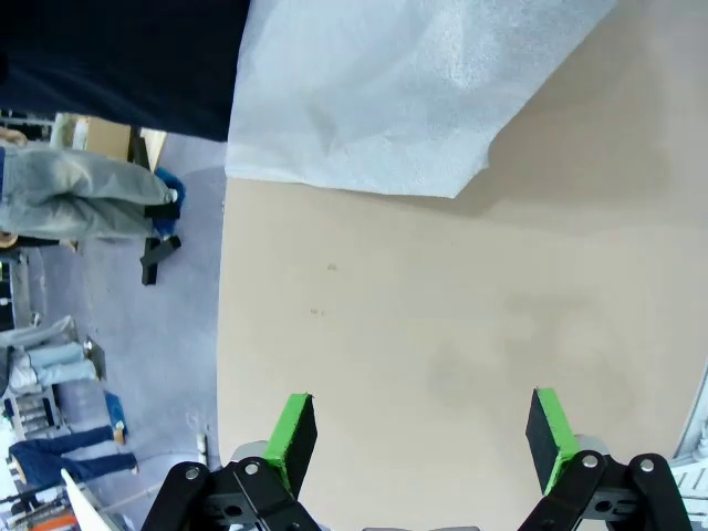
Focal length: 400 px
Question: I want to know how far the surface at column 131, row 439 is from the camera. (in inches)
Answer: The surface at column 131, row 439 sits 102.6 inches from the camera.

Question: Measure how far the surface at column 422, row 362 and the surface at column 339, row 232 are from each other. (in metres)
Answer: A string stretched from the surface at column 422, row 362 to the surface at column 339, row 232 would measure 0.164 metres.

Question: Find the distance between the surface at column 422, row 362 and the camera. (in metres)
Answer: The surface at column 422, row 362 has a depth from the camera of 0.398 metres.

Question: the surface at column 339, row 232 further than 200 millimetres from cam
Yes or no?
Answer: Yes.

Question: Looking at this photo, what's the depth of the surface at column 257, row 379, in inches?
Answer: Looking through the camera, the surface at column 257, row 379 is about 20.5 inches away.

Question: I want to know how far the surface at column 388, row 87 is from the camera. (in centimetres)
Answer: Relative to the camera, the surface at column 388, row 87 sits at a depth of 38.5 centimetres.

